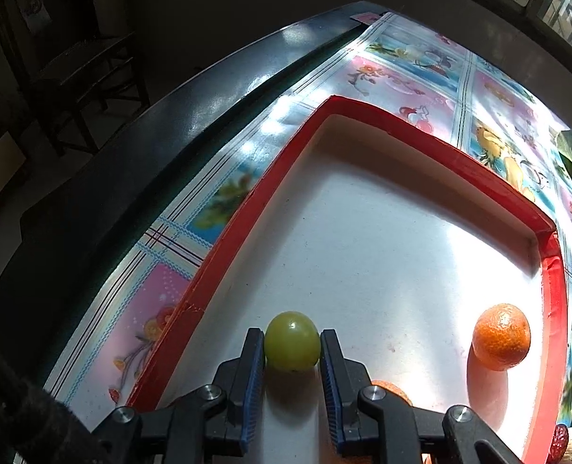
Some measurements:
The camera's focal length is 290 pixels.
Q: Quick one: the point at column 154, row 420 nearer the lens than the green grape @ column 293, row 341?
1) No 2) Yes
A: 2
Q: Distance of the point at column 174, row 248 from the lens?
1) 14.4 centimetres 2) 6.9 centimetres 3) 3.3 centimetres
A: 1
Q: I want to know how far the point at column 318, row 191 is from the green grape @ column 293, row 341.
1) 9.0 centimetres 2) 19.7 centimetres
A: 1
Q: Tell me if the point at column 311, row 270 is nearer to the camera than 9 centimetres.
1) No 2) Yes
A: 1
